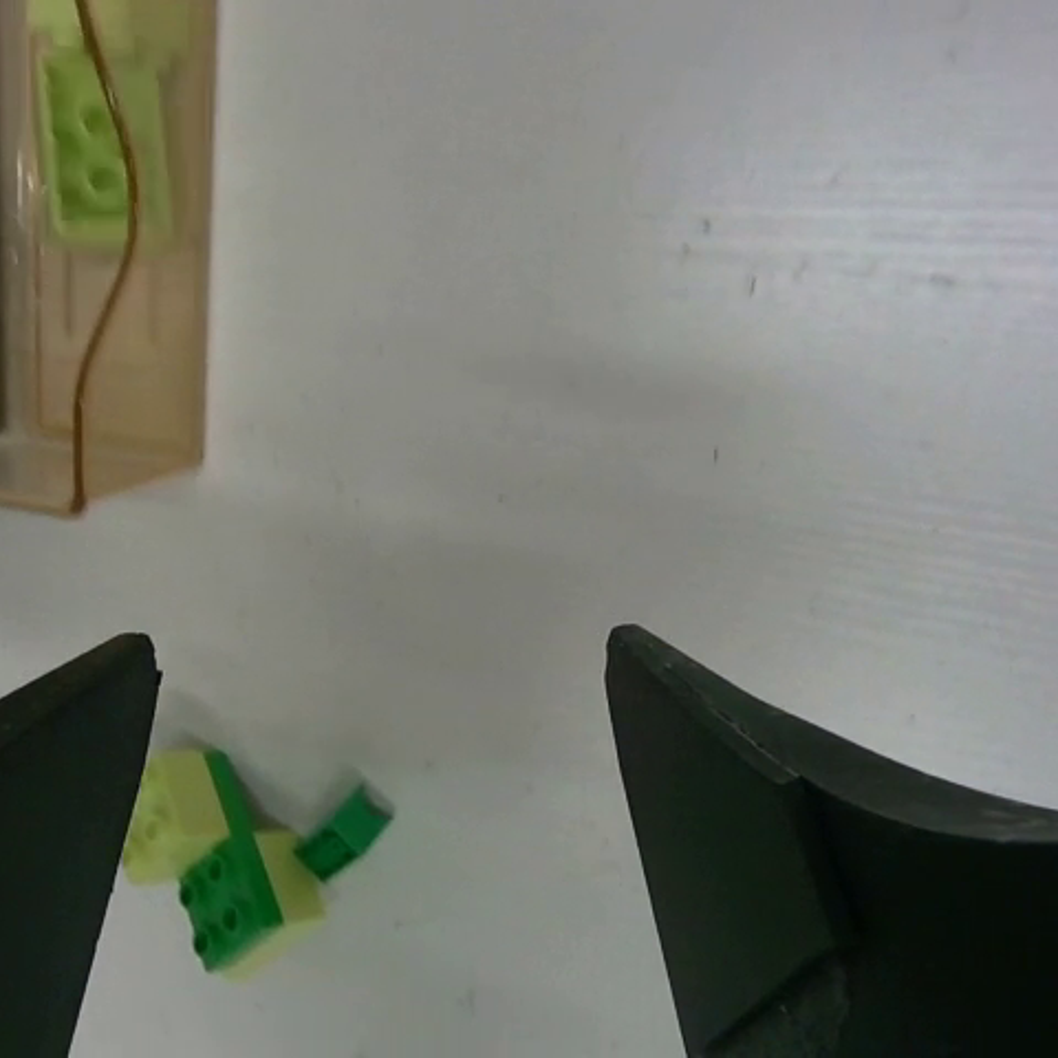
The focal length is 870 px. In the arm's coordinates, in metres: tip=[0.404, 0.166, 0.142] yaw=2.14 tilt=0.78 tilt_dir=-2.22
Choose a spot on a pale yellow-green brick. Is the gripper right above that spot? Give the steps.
Pale yellow-green brick: pixel (177, 816)
Going straight down, the gripper lands at: (520, 542)
Offset right in the image ≈ -0.103 m
Offset up in the image ≈ -0.086 m
Image right, in the arm's axes = (cos(yaw), sin(yaw)) = (cos(2.14), sin(2.14)) = (-0.539, 0.842)
Image up, in the arm's axes = (-sin(yaw), cos(yaw)) = (-0.842, -0.539)
Move = offset right × image right + offset up × image up = -0.103 × (-0.539, 0.842) + (-0.086) × (-0.842, -0.539) = (0.128, -0.040) m
Target = tip + move = (0.404, 0.166) + (0.128, -0.040) = (0.532, 0.126) m
Distance to move = √(0.128² + (-0.040)²) = 0.134 m
Lined up (within 0.02 m)? 0.134 ≥ 0.02, so no
